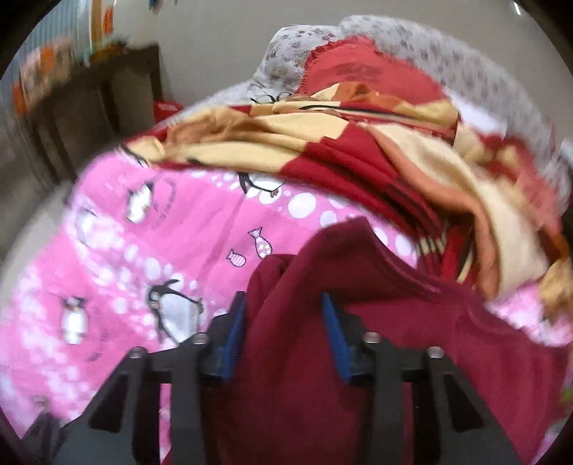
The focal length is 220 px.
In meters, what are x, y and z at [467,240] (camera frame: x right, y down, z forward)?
(0.140, 0.000, 0.129)

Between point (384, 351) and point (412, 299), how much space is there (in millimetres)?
59

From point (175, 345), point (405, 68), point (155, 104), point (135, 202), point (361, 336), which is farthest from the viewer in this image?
point (155, 104)

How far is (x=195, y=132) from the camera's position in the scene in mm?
263

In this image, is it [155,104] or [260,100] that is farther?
[155,104]

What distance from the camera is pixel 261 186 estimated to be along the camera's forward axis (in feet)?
0.537

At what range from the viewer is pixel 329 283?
0.353 feet

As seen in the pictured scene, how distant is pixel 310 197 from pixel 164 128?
0.280 m

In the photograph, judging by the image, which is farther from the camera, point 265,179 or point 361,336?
point 265,179

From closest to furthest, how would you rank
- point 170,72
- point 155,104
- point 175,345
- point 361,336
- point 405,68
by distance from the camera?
point 361,336 < point 175,345 < point 405,68 < point 170,72 < point 155,104

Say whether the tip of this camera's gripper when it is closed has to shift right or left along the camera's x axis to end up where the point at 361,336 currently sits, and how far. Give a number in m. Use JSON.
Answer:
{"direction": "right", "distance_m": 0.027}

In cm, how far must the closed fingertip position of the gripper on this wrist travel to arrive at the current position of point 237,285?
3.3

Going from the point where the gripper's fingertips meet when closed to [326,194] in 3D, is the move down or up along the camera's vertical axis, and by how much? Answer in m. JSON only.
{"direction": "up", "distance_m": 0.071}

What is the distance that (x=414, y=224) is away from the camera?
150mm

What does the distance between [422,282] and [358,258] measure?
4.2 centimetres

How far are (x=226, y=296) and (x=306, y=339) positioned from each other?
0.184 ft

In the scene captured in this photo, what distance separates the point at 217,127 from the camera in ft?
0.883

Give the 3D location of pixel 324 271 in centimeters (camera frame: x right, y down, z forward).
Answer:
(1.8, 1.6, 10.9)

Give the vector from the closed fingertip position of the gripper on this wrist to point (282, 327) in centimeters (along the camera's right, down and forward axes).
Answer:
(-0.3, 0.2, -3.6)

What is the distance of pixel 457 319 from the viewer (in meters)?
0.093

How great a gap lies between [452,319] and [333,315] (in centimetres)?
7.6

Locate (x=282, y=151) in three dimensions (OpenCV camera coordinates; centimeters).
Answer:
(-0.4, -7.2, 17.0)

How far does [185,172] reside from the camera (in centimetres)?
17.3

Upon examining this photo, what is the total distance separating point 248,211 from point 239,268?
4.3cm

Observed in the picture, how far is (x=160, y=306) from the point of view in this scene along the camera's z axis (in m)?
0.132

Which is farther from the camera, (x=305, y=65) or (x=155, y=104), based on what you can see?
(x=155, y=104)

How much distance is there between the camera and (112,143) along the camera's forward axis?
143.7 cm
